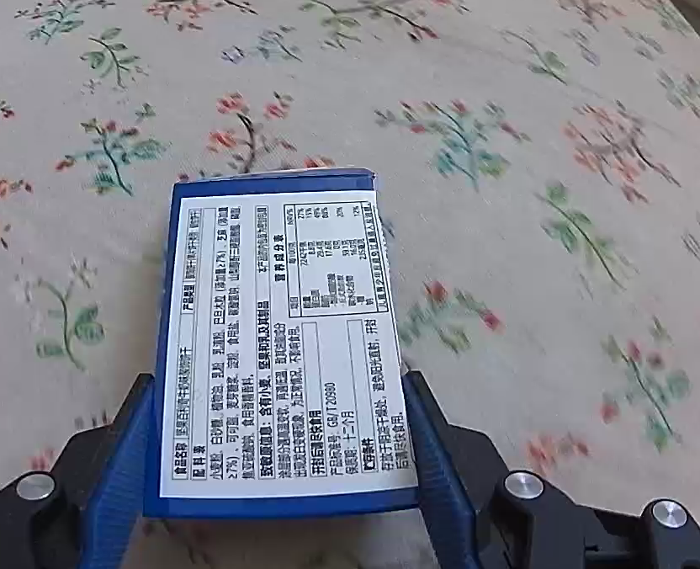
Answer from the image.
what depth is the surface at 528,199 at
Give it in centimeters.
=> 19.3 cm
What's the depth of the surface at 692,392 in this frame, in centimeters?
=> 16.1 cm
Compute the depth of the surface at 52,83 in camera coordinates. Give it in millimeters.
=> 205 mm
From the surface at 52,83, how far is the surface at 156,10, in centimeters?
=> 6.7 cm
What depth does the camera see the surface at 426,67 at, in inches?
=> 8.6 in
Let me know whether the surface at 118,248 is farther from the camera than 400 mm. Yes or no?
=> No
